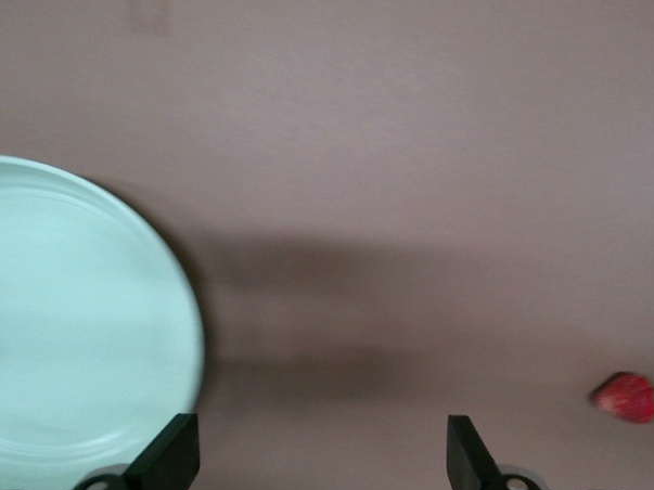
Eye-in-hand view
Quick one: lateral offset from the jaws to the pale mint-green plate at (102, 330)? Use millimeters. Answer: 138mm to the left
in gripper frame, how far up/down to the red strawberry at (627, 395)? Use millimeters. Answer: 32mm down
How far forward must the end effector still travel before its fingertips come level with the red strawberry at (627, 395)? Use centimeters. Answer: 10.4cm
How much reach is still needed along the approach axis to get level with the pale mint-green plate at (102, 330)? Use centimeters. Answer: 8.7cm
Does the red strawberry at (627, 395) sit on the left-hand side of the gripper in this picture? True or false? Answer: false
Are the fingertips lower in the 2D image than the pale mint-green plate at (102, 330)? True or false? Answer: true
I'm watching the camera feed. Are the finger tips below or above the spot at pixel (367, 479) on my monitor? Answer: above
